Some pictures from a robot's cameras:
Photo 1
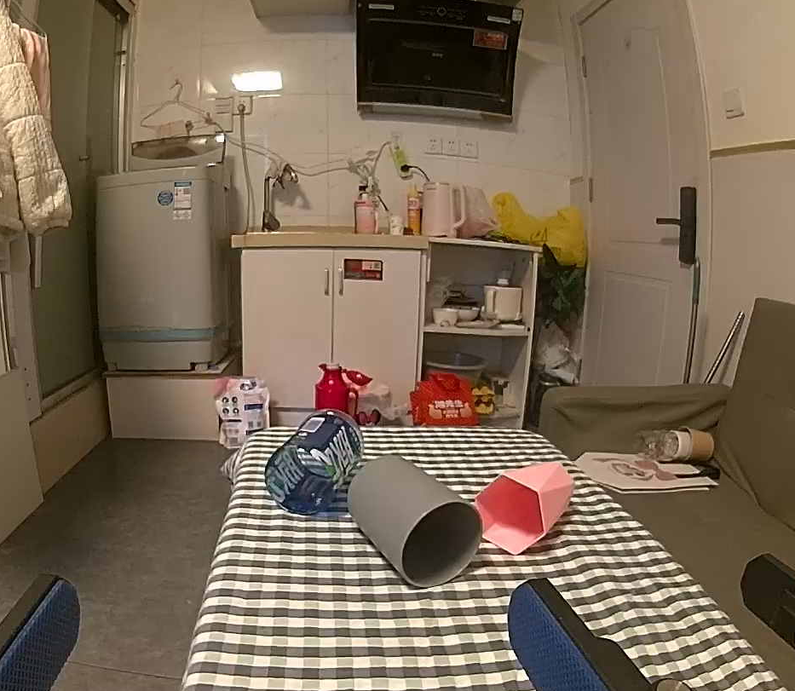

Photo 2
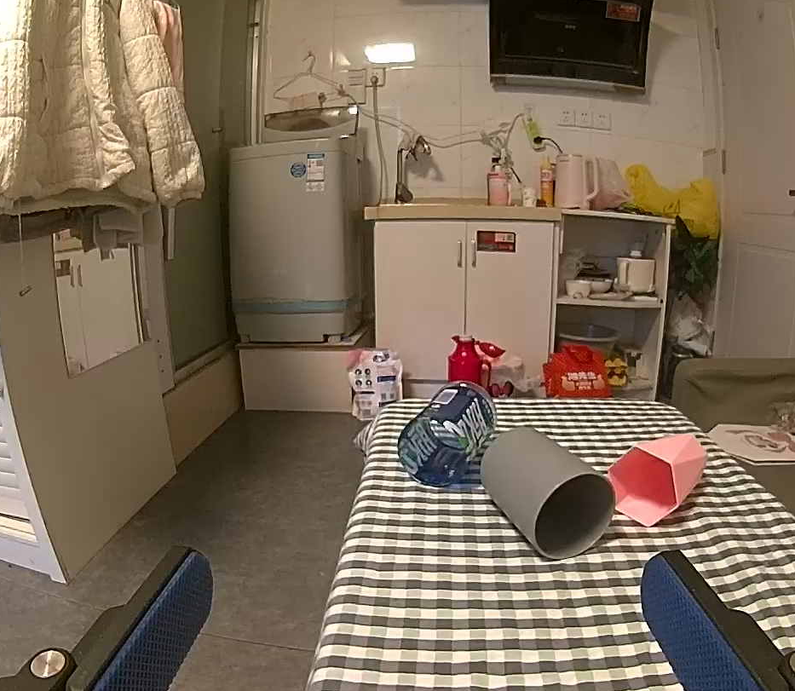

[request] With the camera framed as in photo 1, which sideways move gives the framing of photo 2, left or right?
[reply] Left.
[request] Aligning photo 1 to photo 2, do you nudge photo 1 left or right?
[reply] Right.
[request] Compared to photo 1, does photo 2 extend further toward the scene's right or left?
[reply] Left.
